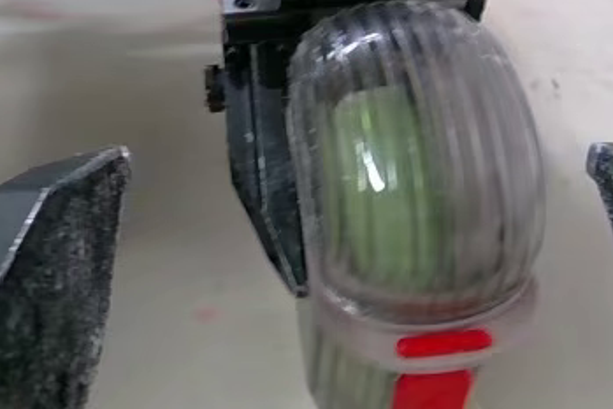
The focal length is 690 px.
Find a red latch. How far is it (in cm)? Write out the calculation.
Position in the image: (434, 397)
Endpoints: (392, 403), (464, 403)
Apparent size = 464 - 392 = 72 px
Real size ≈ 1.6 cm
Distance from the camera = focal length × real size / apparent size = 690 × 1.6 / 72 = 15.3 cm
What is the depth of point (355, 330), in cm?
13.1
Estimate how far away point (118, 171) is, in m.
0.100
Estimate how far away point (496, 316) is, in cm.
12.9
